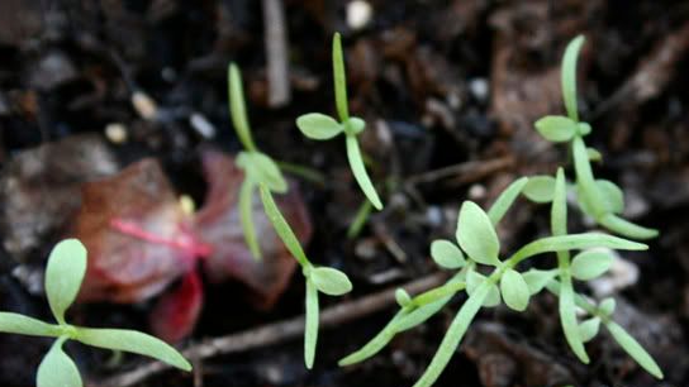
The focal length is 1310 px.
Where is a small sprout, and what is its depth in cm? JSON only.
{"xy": [342, 127], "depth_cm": 17.1}
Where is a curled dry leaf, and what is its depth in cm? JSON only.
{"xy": [177, 242], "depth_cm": 19.7}
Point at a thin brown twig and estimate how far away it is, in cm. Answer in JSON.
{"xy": [265, 335], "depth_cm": 19.1}
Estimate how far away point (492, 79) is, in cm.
21.5
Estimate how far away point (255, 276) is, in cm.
19.4
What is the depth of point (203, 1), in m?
0.209
